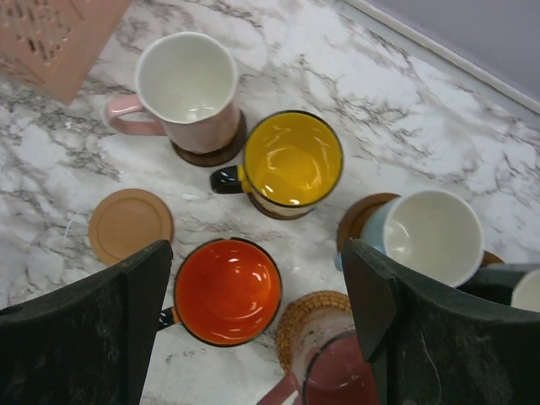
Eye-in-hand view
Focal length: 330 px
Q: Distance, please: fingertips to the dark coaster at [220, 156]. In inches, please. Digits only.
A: 9.6
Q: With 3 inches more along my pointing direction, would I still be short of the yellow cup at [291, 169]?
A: yes
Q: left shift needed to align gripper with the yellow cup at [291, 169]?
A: no
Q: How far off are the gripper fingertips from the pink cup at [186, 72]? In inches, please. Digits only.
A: 8.4
